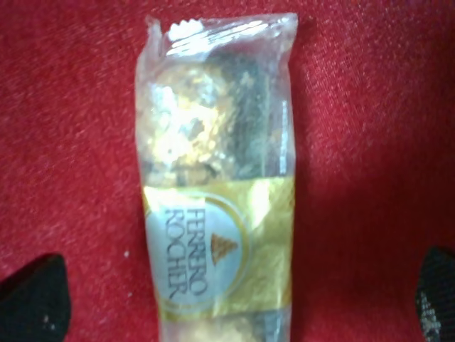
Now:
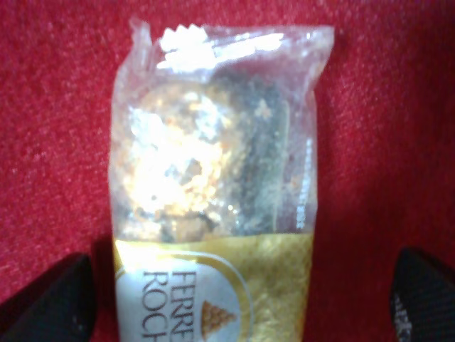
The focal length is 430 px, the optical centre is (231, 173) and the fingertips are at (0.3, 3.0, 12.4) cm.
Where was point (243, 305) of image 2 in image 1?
[243, 236]
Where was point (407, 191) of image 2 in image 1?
[374, 145]
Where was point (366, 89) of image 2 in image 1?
[334, 63]
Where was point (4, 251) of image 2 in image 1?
[54, 213]
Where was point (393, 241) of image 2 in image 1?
[366, 189]
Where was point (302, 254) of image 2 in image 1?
[286, 194]
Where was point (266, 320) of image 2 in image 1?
[261, 247]
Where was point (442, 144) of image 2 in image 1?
[400, 103]
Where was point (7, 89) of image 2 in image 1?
[52, 81]
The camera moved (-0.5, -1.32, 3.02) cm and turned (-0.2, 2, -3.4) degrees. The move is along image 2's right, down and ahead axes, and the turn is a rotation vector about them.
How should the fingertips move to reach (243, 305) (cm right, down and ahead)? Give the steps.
In image 1: (243, 236)
Lens distortion: small
Without the rotation = (243, 236) rotated by (0.2, -2, 3.4) degrees = (224, 235)
Disparity in y = 235 - 305 = -70 px
Pixels from centre = 235 - 173 = 62 px
Depth = (focal length * move down - pixels from centre * move ahead) / disparity = (430 * (-1.32) - 62 * 3.02) / (-70) = (-567.6 - 187.24) / (-70) = -754.84 / (-70) = 10.8 cm
Right of the camera = (x - centre x) * depth / focal length = (243 - 231) * 10.8 / 430 = 0.3 cm
Down from the camera = (y - centre y) * depth / focal length = (305 - 173) * 10.8 / 430 = 3.3 cm
From the fingertips = (right, down, depth) - fingertips = (0.3, 3.3, 10.8) - (0.3, 3.0, 12.4) = (0.0, 0.3, -1.6) cm
Between the fingers? yes
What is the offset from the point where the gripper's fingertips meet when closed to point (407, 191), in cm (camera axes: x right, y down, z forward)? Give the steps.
In image 1: (374, 145)
Lens distortion: small
Without the rotation = (374, 145) rotated by (0.2, -2, 3.4) degrees = (359, 152)
Disparity in x = 359 - 407 = -48 px
Pixels from centre = 359 - 231 = 128 px
Depth = (focal length * move right - pixels from centre * move ahead) / disparity = (430 * (-0.5) - 128 * 3.02) / (-48) = (-215 - 386.56) / (-48) = -601.56 / (-48) = 12.5 cm
Right of the camera = (x - centre x) * depth / focal length = (407 - 231) * 12.5 / 430 = 5.1 cm
Down from the camera = (y - centre y) * depth / focal length = (191 - 173) * 12.5 / 430 = 0.5 cm
From the fingertips = (right, down, depth) - fingertips = (5.1, 0.5, 12.5) - (0.3, 3.0, 12.4) = (4.8, -2.5, 0.1) cm
Between the fingers? no
